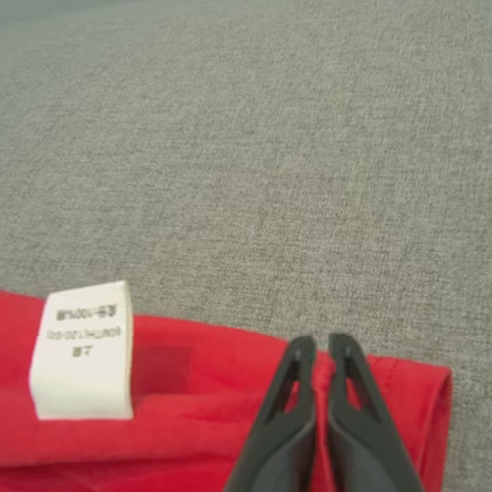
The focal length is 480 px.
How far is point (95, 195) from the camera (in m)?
0.20
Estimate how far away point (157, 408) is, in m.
0.13
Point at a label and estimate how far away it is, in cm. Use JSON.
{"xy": [80, 364], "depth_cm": 12.3}
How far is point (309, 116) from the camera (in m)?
0.20
